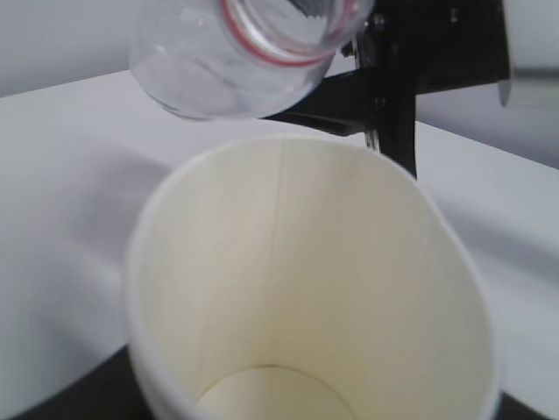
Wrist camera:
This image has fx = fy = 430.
In three-dimensional space, how far apart are pixel (47, 259) and pixel (22, 153)? -> They're about 4.9 inches apart.
In three-dimensional space, how far apart are pixel (475, 138) and pixel (47, 285)? -> They're about 22.5 inches apart.
In three-dimensional space, how far apart are pixel (14, 173) and pixel (52, 107)? -> They're about 4.6 inches apart.
